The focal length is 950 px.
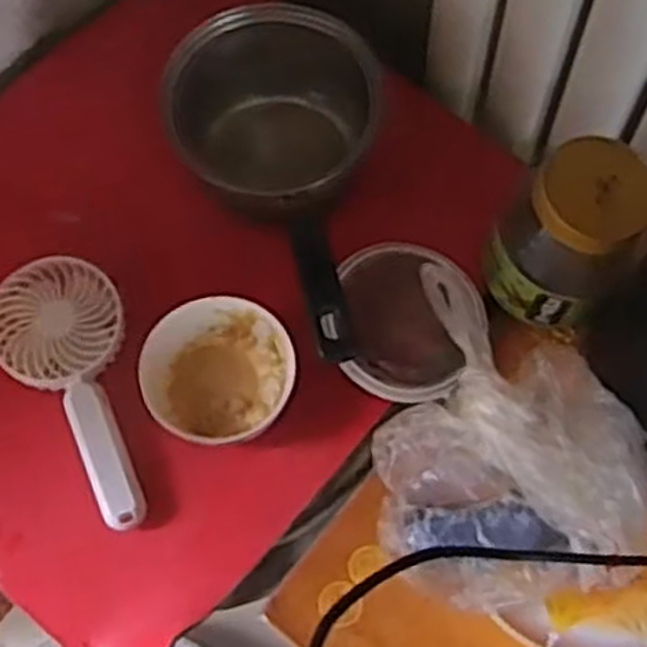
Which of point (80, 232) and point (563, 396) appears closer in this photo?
point (563, 396)

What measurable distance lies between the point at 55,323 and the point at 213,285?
0.128 meters

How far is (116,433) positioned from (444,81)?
451 mm

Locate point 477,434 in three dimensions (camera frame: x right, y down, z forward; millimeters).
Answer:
(100, 72, 617)

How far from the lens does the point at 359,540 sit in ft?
2.310

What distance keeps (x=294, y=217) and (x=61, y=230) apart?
0.232 metres

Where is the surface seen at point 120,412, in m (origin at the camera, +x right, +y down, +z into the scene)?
(-0.155, 0.068, 0.727)

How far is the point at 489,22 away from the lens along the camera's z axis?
794 mm

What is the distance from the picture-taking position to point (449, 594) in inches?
26.72

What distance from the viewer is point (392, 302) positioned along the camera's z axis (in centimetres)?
74.6

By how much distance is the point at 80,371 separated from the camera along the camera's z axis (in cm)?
72.2

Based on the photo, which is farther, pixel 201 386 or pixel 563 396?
pixel 201 386

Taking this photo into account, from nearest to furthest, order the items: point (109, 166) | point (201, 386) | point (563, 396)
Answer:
point (563, 396), point (201, 386), point (109, 166)

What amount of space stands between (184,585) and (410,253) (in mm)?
302

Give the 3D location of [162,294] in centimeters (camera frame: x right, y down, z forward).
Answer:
(-13.0, -2.4, 77.3)

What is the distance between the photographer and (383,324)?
747mm

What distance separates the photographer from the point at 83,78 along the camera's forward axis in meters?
0.880

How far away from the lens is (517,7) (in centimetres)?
76.4

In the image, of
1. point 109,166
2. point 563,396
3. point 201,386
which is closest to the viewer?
point 563,396

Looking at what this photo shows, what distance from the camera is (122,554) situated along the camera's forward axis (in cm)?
70.9

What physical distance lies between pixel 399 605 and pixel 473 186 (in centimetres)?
35.7

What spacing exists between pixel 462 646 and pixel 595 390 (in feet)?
0.679
